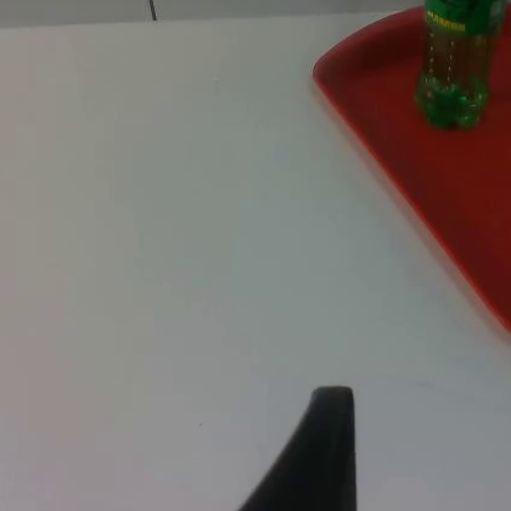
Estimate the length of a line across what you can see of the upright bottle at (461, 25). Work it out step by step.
True span: about 5.6 cm
Opposite edges: (426, 21), (500, 30)
Span in the image = sqrt((500 - 426)^2 + (30 - 21)^2) = 75 px
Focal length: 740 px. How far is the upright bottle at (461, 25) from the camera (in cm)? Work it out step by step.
Distance from the camera = focal length * true span / span in the image = 740 * 5.6 / 75 = 55.3 cm
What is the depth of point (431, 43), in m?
0.592
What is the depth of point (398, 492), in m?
0.418
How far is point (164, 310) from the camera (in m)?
0.499
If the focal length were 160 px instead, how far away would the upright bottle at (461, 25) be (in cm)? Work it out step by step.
Distance from the camera = focal length * true span / span in the image = 160 * 5.6 / 75 = 11.9 cm
